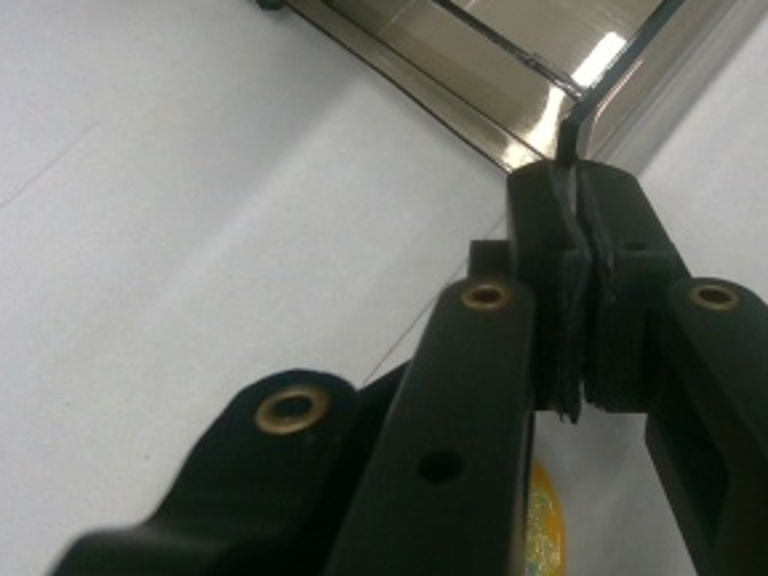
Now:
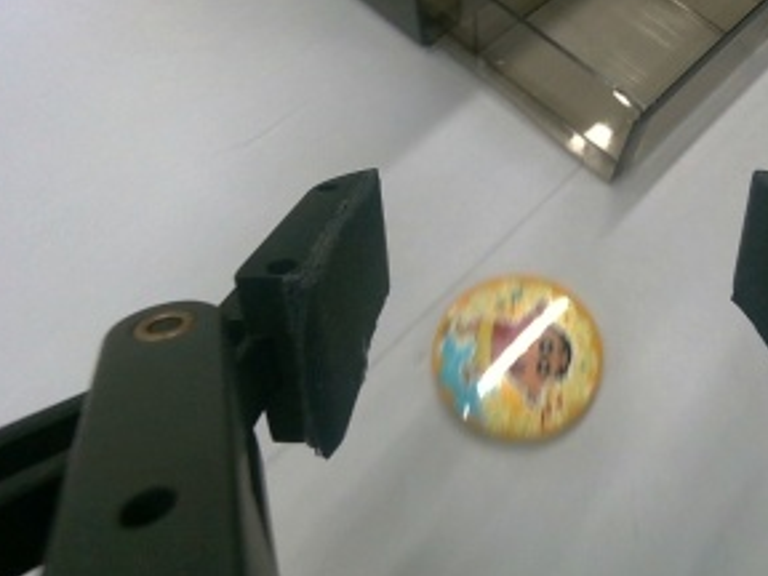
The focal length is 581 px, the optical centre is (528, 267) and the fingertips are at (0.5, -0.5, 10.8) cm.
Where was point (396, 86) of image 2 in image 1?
[232, 82]
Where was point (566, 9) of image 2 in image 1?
out of view
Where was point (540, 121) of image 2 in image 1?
[449, 117]
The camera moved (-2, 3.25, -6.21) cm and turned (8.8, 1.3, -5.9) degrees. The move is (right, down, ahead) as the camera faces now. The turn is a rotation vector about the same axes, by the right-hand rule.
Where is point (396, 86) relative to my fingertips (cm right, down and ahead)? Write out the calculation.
Match in image 1: (232, 82)
Lens distortion: small
Corrected for the turn = (232, 82) rotated by (-8.8, -1.3, 5.9) degrees = (243, 146)
Parallax in x = 243 - 396 = -153 px
Pixels from centre = 243 - 528 = -285 px
Depth = (focal length × move right - pixels from centre × move ahead) / parallax = (581 × (-2) - (-285) × (-6.21)) / (-153) = (-1162 - 1769.85) / (-153) = -2931.85 / (-153) = 19.2 cm
Right of the camera = (x - centre x) × depth / focal length = (396 - 528) × 19.2 / 581 = -4.4 cm
Down from the camera = (y - centre y) × depth / focal length = (86 - 267) × 19.2 / 581 = -6.0 cm
From the fingertips = (right, down, depth) - fingertips = (-4.4, -6.0, 19.2) - (0.5, -0.5, 10.8) = (-4.9, -5.5, 8.4) cm
Between the fingers? no
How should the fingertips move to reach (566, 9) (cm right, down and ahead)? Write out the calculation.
Match in image 1: out of view, so can't triangulate
Estimated depth ≈ 21.0 cm
Right of the camera = (x - centre x) × depth / focal length = (566 - 528) × 21.0 / 581 = 1.4 cm
Down from the camera = (y - centre y) × depth / focal length = (9 - 267) × 21.0 / 581 = -9.3 cm
From the fingertips = (right, down, depth) - fingertips = (1.4, -9.3, 21.0) - (0.5, -0.5, 10.8) = (0.9, -8.8, 10.2) cm
Between the fingers? no
